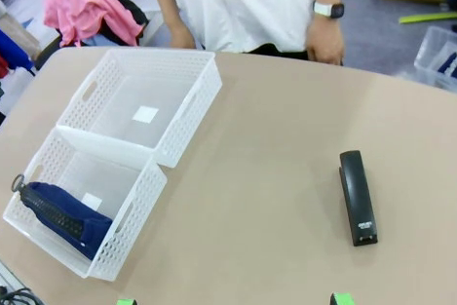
If you removed whichever of the black stapler @ column 358, row 199 or the pouch @ column 66, row 218 is further right in the image, which would remain?
=> the pouch
Would pushing the pouch @ column 66, row 218 to the right, as seen from the camera, move it toward the black stapler @ column 358, row 199?
=> yes
